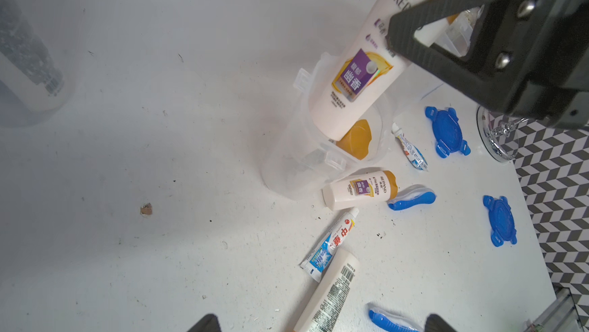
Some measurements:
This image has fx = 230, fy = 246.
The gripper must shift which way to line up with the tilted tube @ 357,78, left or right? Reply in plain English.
Right, that's it.
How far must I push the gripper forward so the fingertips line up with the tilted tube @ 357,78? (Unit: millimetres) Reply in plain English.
Approx. 104 mm.
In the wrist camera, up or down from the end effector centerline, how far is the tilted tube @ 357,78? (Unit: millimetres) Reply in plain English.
83 mm up in the wrist view.
